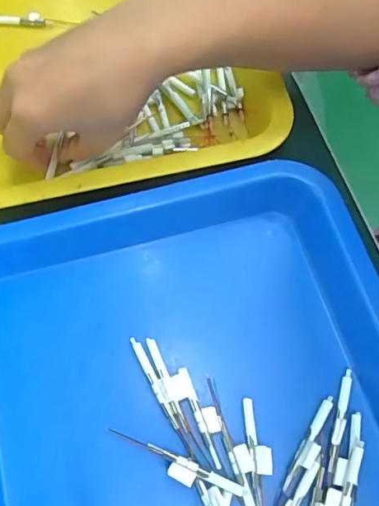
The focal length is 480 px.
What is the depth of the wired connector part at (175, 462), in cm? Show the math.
Edges: (107, 429), (241, 497)
Actual span ≈ 8.5 cm
Span in the image = √((241 - 107)² + (497 - 429)²) = 150 px
Distance = focal length · actual span / span in the image = 480 · 8.5 / 150 = 27.2 cm
